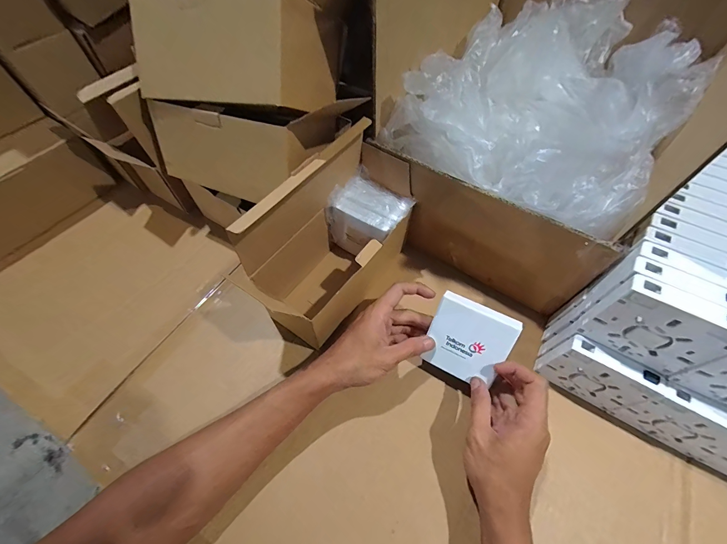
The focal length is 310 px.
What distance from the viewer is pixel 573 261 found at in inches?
13.26

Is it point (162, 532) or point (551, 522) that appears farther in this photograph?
point (551, 522)

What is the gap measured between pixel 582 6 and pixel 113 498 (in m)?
0.73

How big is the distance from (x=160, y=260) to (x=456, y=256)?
1.451 ft

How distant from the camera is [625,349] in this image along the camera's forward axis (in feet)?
1.02

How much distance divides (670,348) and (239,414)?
403 millimetres

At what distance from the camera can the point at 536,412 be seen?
29.0cm

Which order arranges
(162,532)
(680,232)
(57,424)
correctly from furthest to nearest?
1. (57,424)
2. (680,232)
3. (162,532)

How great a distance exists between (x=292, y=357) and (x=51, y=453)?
43.13 inches

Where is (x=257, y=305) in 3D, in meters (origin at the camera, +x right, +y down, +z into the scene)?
(-0.147, 0.046, 0.433)

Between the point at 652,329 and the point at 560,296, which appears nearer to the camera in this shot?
the point at 652,329

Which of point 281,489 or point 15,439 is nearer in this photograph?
point 281,489

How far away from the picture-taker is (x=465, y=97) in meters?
0.38

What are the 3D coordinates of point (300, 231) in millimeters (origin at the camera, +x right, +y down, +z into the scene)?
(-78, -51, 393)

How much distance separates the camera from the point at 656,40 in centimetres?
33.5

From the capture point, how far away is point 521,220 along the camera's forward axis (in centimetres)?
34.7

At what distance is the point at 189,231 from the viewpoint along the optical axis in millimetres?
504

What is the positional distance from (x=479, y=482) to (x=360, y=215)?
31.0cm

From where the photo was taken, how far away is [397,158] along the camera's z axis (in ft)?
1.24

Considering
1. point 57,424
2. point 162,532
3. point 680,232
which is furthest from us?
point 57,424

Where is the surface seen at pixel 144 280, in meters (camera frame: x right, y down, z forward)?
(-0.320, 0.012, 0.458)

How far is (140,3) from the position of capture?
1.125 ft

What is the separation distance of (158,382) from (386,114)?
1.395ft
